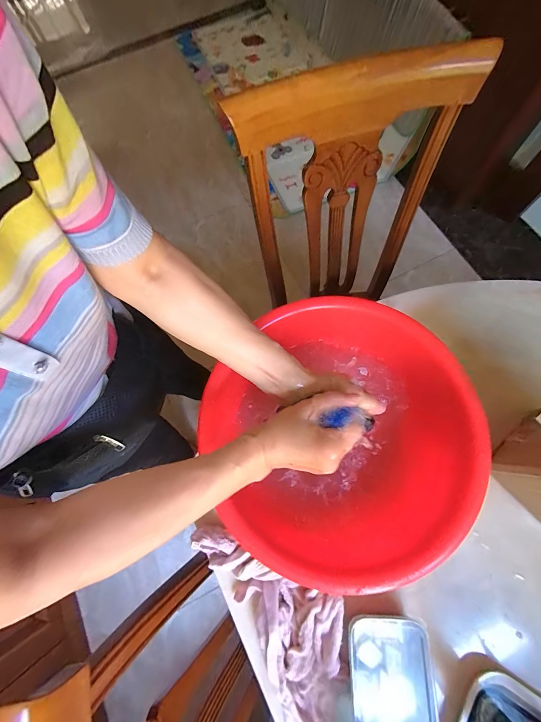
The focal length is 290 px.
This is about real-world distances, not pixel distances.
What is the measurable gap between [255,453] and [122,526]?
13.1 cm

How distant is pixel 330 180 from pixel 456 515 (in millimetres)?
638

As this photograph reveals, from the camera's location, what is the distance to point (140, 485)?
27.7cm

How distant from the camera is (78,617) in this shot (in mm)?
1077

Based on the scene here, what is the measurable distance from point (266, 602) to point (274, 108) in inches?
28.98

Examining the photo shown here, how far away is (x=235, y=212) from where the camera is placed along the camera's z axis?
1674 millimetres

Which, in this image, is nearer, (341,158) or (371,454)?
(371,454)

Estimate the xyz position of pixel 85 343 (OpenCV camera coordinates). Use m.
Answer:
(-0.180, -0.017, 0.287)

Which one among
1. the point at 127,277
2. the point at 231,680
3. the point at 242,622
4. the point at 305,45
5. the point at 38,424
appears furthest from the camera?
the point at 305,45

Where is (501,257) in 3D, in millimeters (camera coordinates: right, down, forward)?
(1212, -546, 1547)

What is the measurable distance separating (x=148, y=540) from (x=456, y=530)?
0.354m

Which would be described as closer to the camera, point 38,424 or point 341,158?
point 38,424

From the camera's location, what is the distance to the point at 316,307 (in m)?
0.461

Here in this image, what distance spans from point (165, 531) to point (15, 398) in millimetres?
165

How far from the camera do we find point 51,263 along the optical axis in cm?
21.6

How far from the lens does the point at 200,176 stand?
5.743 ft

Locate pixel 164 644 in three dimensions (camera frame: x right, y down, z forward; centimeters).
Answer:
(-39.6, 106.2, 110.2)

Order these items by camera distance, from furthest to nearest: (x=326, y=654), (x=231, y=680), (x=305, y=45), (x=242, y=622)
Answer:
(x=305, y=45)
(x=231, y=680)
(x=242, y=622)
(x=326, y=654)

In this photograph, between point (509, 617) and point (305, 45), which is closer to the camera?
point (509, 617)

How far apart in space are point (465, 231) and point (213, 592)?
2.127 m

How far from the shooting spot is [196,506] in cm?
28.3

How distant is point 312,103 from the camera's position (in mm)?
462

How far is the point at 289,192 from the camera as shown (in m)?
1.679
